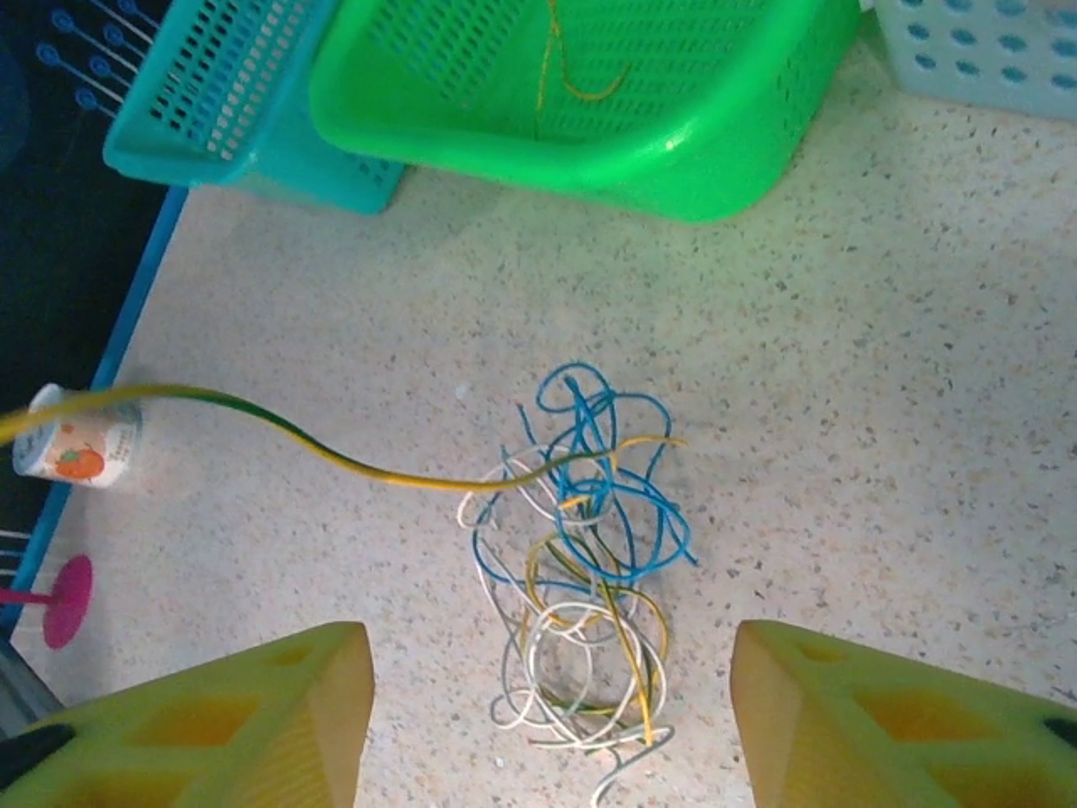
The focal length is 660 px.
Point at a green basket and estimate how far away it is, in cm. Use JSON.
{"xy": [428, 83], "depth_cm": 36.8}
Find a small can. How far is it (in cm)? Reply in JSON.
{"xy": [88, 446], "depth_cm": 51.7}
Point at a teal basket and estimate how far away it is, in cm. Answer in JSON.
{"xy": [214, 113], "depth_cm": 52.7}
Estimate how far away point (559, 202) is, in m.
0.346
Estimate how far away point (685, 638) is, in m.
0.241
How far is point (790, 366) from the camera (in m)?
0.249
